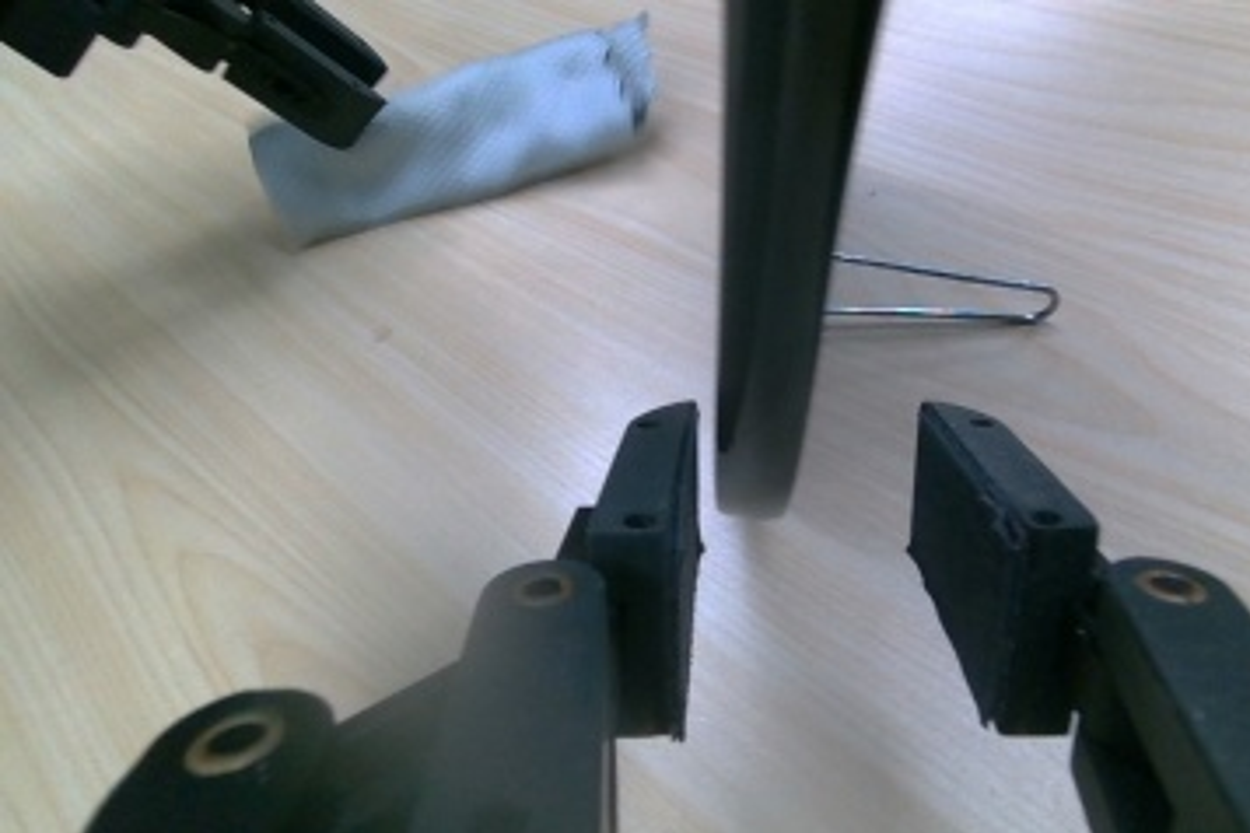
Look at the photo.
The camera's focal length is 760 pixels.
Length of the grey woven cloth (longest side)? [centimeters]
~13.9 centimetres
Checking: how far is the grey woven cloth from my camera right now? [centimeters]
~25.9 centimetres
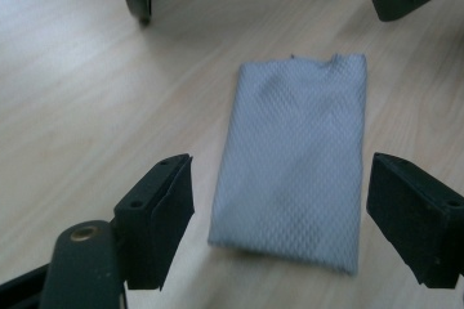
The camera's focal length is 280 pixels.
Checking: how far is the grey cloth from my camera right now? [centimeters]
~15.1 centimetres
